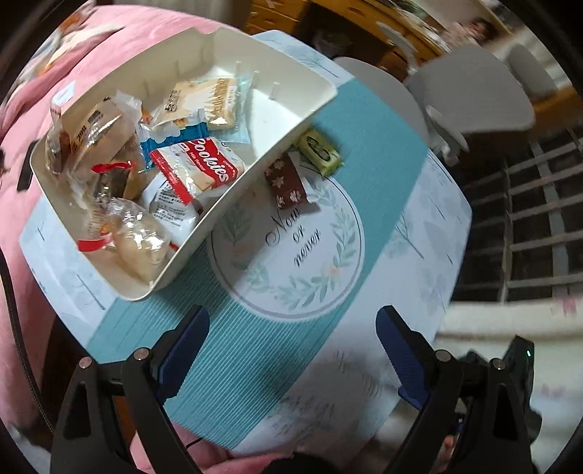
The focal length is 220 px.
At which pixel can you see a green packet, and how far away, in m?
(320, 151), 0.276 m

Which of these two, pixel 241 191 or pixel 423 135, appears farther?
pixel 423 135

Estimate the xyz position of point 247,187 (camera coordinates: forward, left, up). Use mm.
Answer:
(237, 47, 66)

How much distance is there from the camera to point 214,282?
23.1 centimetres

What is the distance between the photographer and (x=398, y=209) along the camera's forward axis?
327mm

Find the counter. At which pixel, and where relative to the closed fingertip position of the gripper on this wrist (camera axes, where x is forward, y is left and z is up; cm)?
[255,357], offset (10.0, 3.9, -9.0)

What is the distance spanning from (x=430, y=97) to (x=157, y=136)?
0.966m

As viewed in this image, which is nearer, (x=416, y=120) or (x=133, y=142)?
(x=133, y=142)

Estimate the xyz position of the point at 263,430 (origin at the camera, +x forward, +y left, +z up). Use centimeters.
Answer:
(21.7, 3.4, -23.5)

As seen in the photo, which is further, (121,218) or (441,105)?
(441,105)

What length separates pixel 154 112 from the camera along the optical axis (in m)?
0.229

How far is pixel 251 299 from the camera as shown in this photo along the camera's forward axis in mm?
240

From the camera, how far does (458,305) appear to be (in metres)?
0.323

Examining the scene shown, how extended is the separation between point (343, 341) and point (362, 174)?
0.239 metres

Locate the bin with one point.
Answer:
(233, 182)

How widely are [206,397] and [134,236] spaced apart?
0.640 ft

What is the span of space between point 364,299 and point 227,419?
238 mm

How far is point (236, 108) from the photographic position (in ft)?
0.774

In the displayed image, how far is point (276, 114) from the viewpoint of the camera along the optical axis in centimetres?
28.1

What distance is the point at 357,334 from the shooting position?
273 mm
